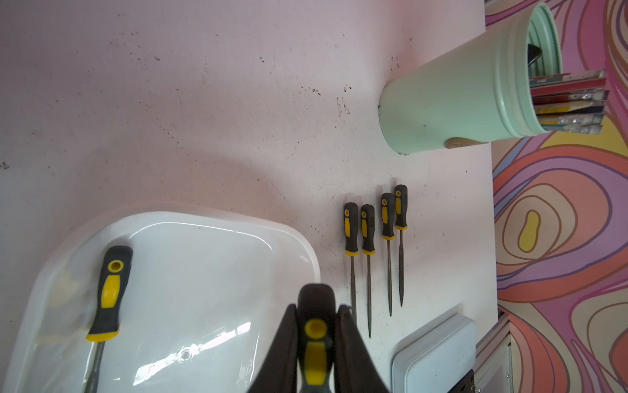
Find how much deeper point [421, 182] is than point [378, 280] in this image. about 4.8 cm
How much distance separates the camera from point [505, 275]? about 55.9 cm
At what distance from the camera does point [137, 336] appear? about 17.3 cm
checking depth order, point [433, 330] or point [230, 239] nearer the camera? point [230, 239]
